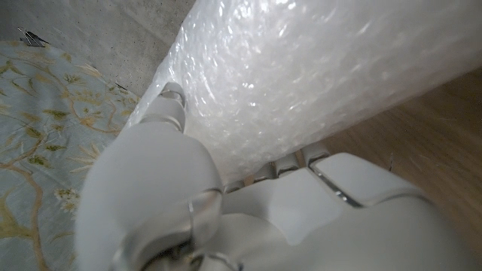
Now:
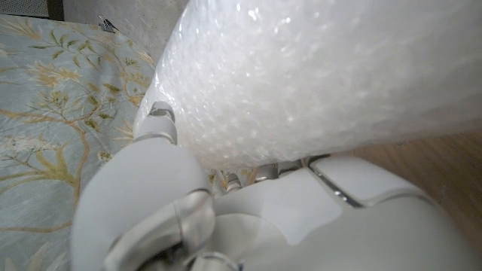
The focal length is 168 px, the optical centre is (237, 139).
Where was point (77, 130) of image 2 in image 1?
[21, 172]
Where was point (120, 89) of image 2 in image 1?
[66, 113]
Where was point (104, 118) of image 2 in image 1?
[53, 150]
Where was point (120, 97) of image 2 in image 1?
[69, 122]
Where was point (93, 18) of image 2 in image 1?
[10, 31]
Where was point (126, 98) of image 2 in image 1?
[76, 121]
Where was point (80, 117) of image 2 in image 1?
[21, 155]
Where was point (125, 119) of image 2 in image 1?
[81, 145]
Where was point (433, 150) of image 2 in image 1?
[379, 123]
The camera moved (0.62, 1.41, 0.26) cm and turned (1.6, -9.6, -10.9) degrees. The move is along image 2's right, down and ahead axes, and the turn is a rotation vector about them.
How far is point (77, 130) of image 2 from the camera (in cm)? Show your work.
Same point in image 1: (21, 172)
Lens distortion: small
Corrected for the turn = (21, 172) rotated by (-1.6, 9.6, 10.9) degrees = (80, 139)
Parallax in y = 139 - 130 = 9 px, too small to triangulate
Depth by eye ≈ 42.1 cm
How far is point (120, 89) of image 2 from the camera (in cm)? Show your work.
Same point in image 1: (66, 113)
Lens distortion: small
Corrected for the turn = (66, 113) rotated by (-1.6, 9.6, 10.9) degrees = (122, 96)
Parallax in y = 96 - 89 = 7 px, too small to triangulate
Depth by eye ≈ 58.9 cm
